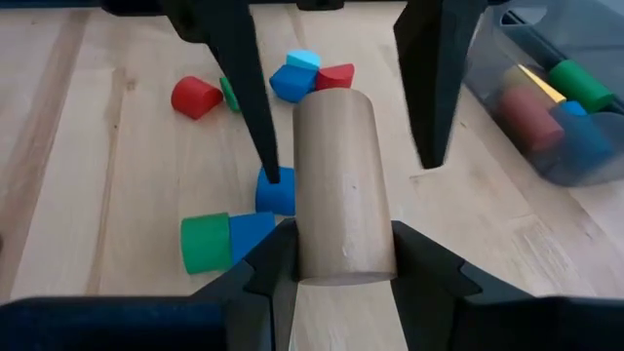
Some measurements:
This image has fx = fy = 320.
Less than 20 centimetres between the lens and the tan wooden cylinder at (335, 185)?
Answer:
yes
